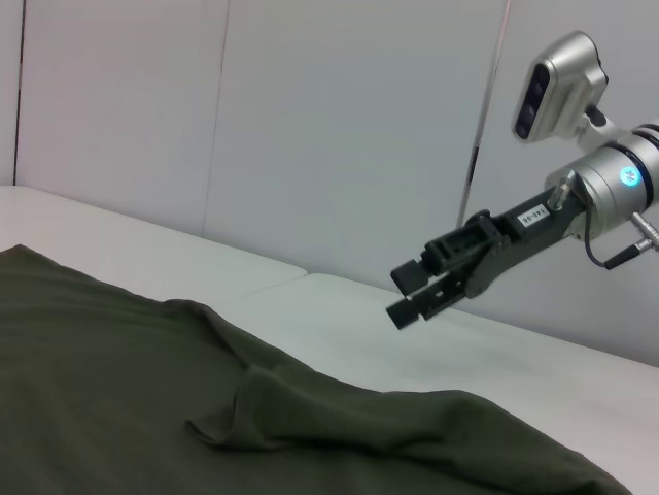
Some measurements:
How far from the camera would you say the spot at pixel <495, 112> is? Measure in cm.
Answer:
75.7 cm.
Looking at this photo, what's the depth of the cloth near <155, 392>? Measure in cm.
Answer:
44.7 cm.
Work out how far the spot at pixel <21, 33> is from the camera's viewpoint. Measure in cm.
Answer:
104.9 cm.
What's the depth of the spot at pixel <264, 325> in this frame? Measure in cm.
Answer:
62.6 cm.
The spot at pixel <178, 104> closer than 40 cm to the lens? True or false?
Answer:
False.
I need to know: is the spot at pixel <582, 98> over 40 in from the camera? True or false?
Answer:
False.
